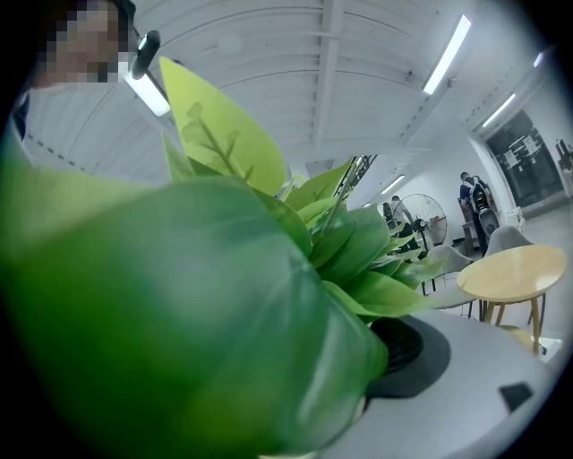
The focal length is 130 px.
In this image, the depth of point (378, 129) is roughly 6.5 ft.
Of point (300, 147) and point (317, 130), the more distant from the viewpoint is point (300, 147).
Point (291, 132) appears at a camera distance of 6.3 ft.
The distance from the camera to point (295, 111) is 5.2 ft.
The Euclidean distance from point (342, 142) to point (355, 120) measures 1.6 ft.
